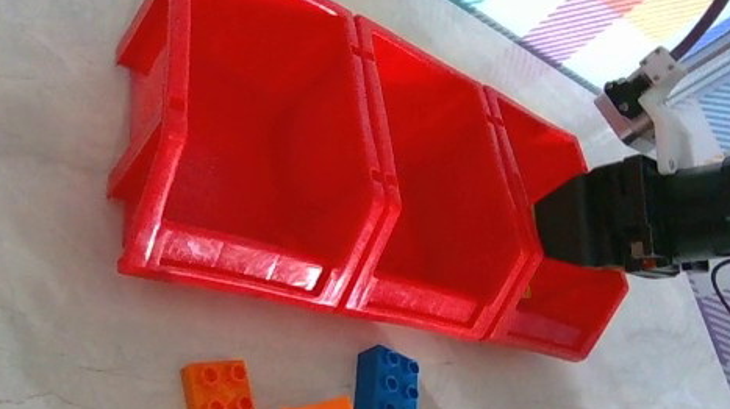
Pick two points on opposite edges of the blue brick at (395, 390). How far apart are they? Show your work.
True size ≈ 3.7 cm
Edge pixels: (355, 389), (418, 392)
Size in pixels = √((418 - 355)² + (392 - 389)²) = 63 px
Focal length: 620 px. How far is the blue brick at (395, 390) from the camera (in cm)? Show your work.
Distance = focal length × true size / size in pixels = 620 × 3.7 / 63 = 36.4 cm
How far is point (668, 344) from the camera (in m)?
0.64
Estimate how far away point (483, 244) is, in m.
0.40
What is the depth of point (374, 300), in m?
0.34
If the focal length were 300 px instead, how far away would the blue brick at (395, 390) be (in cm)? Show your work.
Distance = focal length × true size / size in pixels = 300 × 3.7 / 63 = 17.6 cm
